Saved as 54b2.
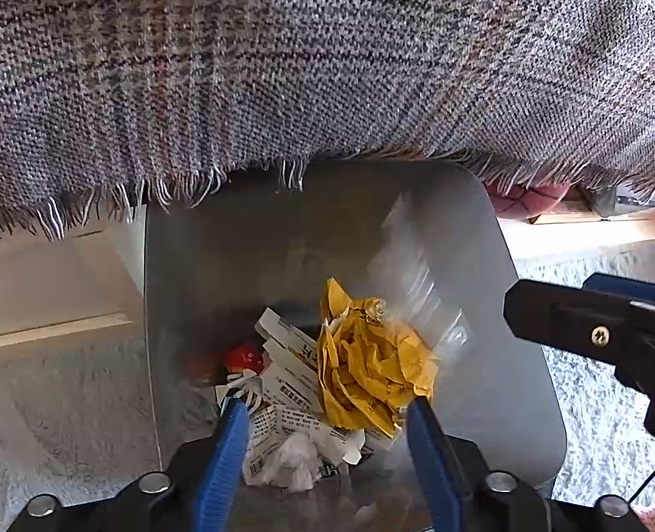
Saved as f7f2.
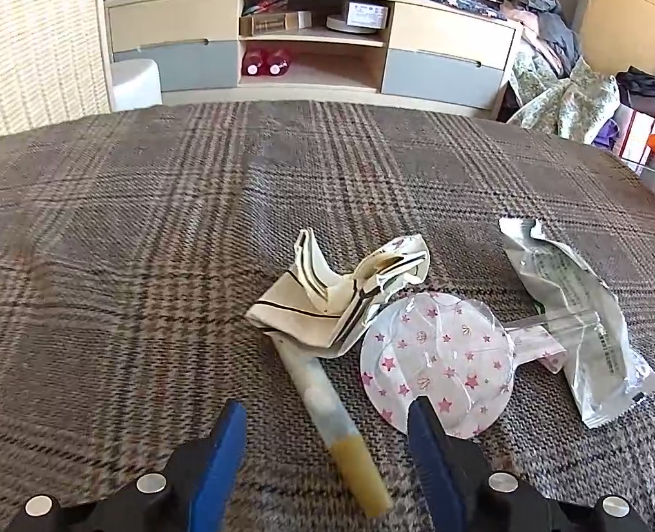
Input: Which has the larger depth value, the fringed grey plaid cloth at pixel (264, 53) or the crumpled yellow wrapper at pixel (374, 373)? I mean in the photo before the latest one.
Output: crumpled yellow wrapper
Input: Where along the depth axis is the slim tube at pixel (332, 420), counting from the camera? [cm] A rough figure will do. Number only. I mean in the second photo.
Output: 14
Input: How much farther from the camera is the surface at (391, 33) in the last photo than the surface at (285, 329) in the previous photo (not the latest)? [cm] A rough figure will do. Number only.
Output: 84
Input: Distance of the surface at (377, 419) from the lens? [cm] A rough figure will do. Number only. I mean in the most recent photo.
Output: 15
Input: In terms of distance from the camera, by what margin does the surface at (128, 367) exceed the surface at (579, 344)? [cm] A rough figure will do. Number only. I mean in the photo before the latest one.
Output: 26
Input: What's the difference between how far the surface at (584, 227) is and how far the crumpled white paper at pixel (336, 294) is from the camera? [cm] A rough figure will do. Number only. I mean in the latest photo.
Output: 13
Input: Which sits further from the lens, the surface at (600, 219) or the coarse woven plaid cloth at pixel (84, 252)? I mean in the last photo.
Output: surface at (600, 219)
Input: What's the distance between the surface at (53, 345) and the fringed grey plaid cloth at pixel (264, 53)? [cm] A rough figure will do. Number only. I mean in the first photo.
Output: 36
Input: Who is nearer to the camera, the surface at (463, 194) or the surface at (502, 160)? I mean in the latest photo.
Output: surface at (463, 194)
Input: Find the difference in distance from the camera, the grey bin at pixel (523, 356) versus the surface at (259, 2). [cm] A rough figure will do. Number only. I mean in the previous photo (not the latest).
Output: 8
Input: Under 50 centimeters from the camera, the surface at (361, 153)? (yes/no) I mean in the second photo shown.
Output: Yes
